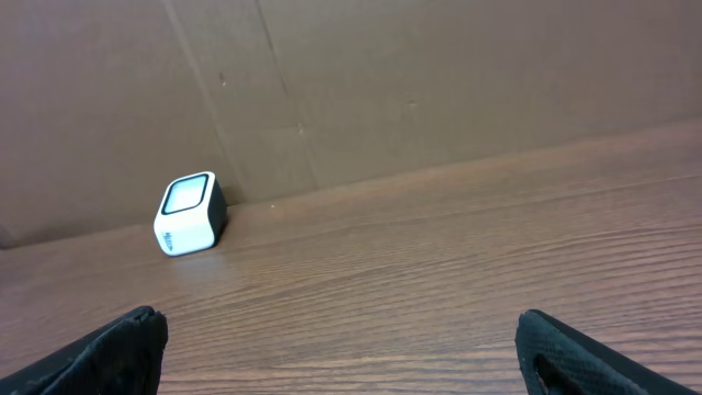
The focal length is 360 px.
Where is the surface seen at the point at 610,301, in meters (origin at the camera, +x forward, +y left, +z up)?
(0.291, -0.217, -0.087)

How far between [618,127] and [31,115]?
1.035 m

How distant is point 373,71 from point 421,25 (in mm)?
95

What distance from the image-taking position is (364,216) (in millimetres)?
522

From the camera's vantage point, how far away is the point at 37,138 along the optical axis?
0.694 metres

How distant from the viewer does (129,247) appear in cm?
64.7

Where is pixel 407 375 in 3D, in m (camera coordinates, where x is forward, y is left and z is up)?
(0.280, -0.047, -0.142)

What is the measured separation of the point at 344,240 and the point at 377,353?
0.191 metres

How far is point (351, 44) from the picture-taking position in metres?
0.543

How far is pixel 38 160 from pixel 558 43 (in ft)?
3.175

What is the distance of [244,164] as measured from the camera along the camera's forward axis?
0.659 meters

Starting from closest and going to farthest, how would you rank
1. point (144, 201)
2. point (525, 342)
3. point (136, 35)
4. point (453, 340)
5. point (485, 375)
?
1. point (525, 342)
2. point (485, 375)
3. point (453, 340)
4. point (136, 35)
5. point (144, 201)

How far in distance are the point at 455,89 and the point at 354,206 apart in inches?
9.53

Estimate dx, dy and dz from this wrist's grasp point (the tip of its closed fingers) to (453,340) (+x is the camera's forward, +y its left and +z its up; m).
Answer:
(0.202, -0.089, -0.086)

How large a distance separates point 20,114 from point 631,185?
3.309 feet

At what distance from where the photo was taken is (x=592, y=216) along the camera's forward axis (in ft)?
1.281

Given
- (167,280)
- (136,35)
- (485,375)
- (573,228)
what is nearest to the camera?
(485,375)

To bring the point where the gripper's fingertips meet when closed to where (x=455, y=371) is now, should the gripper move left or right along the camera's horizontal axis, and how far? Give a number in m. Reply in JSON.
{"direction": "right", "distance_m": 0.083}

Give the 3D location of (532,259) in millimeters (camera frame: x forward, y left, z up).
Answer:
(356, -186, -64)

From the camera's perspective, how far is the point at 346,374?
0.295 meters

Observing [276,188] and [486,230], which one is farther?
[276,188]

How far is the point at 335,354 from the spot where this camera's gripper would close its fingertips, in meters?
0.245

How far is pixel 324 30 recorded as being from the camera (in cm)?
53.8

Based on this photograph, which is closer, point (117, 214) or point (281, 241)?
point (281, 241)

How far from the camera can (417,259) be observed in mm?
405

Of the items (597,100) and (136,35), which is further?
(136,35)

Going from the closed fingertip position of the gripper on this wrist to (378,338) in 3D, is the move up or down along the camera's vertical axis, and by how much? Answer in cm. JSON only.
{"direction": "down", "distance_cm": 9.3}
